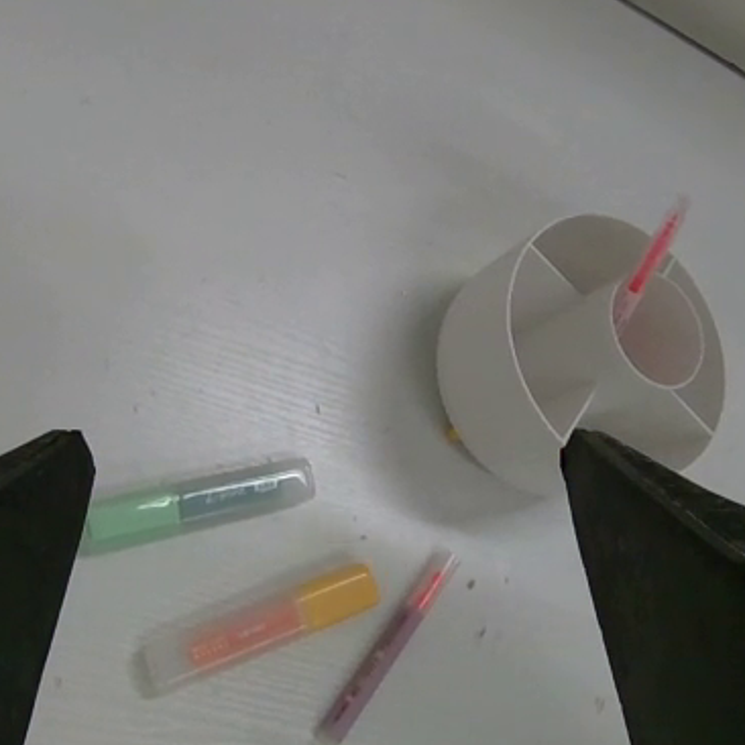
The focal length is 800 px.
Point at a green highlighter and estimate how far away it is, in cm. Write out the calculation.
Location: (159, 511)
Opposite edges: (189, 479), (199, 527)
Span in the image = sqrt((199 - 189)**2 + (527 - 479)**2) = 49 px
True span ~ 2.3 cm
Distance = focal length * true span / span in the image = 800 * 2.3 / 49 = 37.6 cm
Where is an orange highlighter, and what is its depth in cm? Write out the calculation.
Location: (267, 621)
Opposite edges: (144, 669), (372, 577)
Span in the image = sqrt((372 - 144)**2 + (669 - 577)**2) = 246 px
True span ~ 11.7 cm
Distance = focal length * true span / span in the image = 800 * 11.7 / 246 = 38.0 cm
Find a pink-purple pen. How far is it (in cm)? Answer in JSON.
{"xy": [345, 709], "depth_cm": 39.1}
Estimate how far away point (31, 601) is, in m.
0.12
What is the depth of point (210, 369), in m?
0.41
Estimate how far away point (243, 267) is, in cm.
43.9
